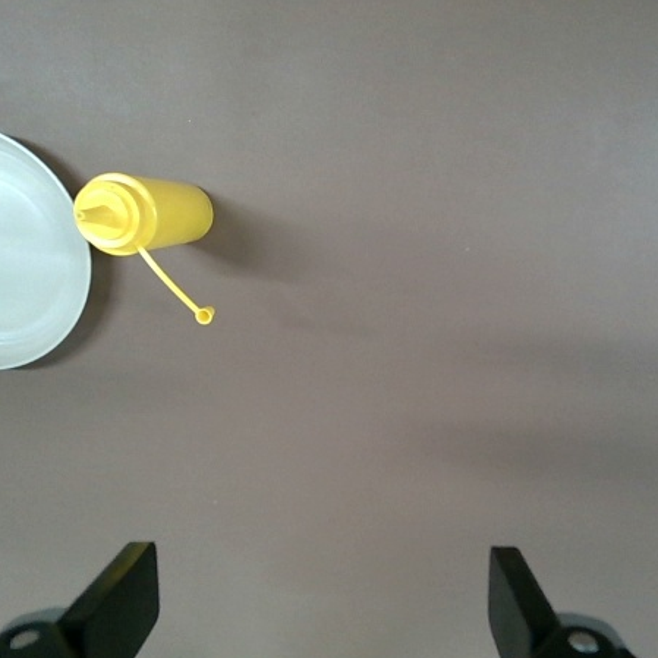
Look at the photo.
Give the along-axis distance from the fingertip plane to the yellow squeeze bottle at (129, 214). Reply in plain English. About 17.4 cm along the axis.
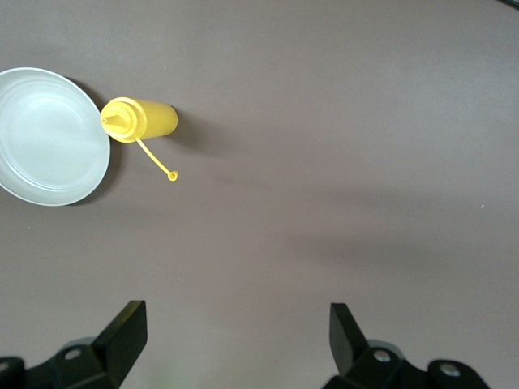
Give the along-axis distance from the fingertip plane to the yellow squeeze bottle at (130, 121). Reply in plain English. About 17.4 cm along the axis.
